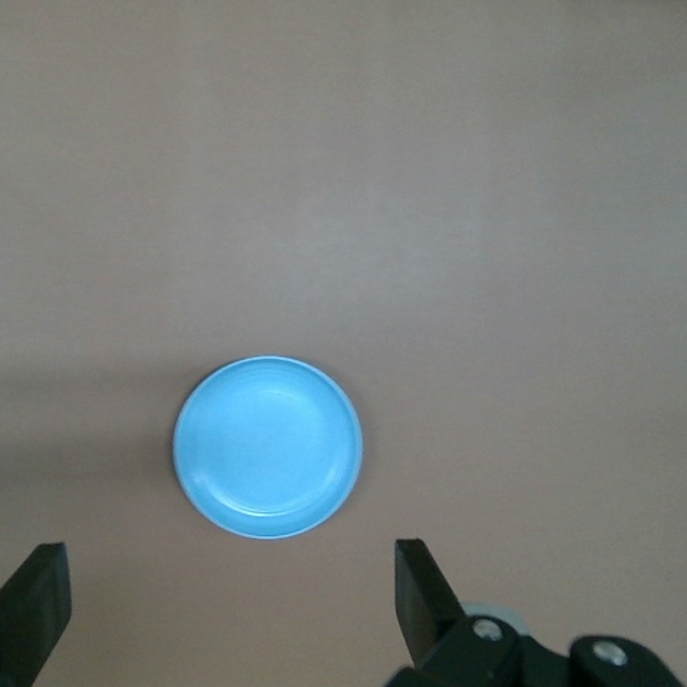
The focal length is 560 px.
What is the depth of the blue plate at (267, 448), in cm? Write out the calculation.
Physical size ≈ 20.2 cm
Edges: (172, 447), (363, 447)
Size in the image = 363 - 172 = 191 px
Depth = focal length × physical size / size in the image = 560 × 20.2 / 191 = 59.2 cm
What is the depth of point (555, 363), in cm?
60.9
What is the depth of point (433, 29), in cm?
57.8
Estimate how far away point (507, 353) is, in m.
0.61
